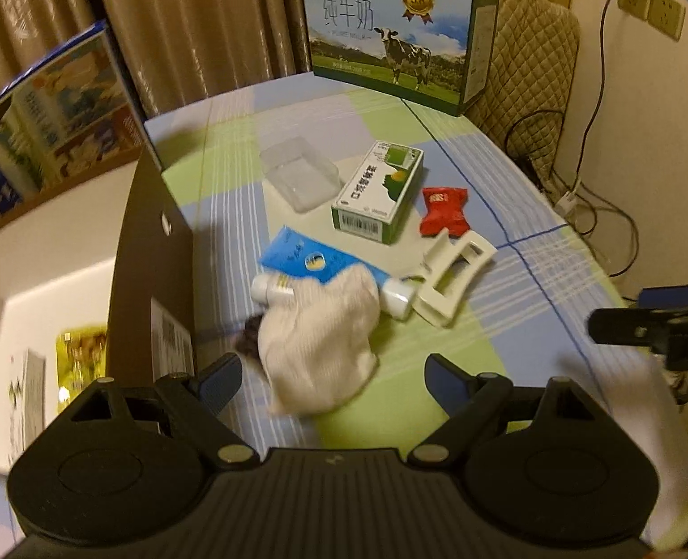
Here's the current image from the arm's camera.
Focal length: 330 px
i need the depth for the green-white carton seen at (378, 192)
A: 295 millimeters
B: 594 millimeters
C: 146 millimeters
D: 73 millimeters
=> A: 295 millimeters
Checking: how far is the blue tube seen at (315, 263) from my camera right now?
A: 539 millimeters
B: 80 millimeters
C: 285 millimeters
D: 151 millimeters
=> C: 285 millimeters
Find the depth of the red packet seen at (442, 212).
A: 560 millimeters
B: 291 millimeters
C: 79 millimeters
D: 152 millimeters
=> B: 291 millimeters
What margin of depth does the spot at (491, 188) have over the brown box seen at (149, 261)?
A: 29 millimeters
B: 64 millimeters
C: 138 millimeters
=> C: 138 millimeters
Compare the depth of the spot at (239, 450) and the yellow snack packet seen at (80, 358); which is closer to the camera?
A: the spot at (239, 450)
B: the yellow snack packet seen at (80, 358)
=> A: the spot at (239, 450)
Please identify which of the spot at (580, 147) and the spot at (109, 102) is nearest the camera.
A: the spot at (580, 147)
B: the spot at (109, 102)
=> B: the spot at (109, 102)
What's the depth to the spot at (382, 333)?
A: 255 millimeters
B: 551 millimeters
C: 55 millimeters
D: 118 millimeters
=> A: 255 millimeters
